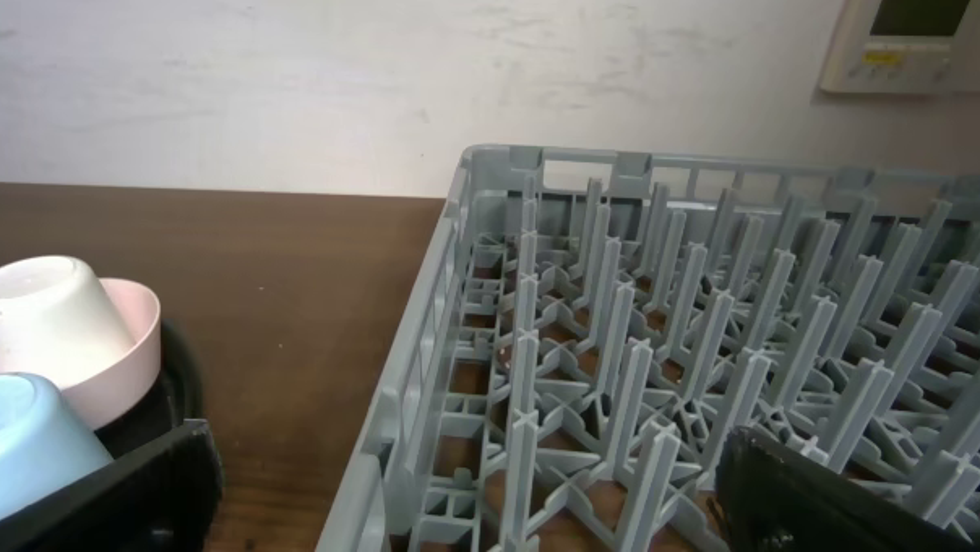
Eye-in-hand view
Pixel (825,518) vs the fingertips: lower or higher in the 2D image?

lower

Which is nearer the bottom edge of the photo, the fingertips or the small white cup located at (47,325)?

the fingertips

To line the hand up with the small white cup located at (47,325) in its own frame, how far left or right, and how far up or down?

224 mm left, 77 mm down

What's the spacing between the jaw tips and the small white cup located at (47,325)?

288 mm

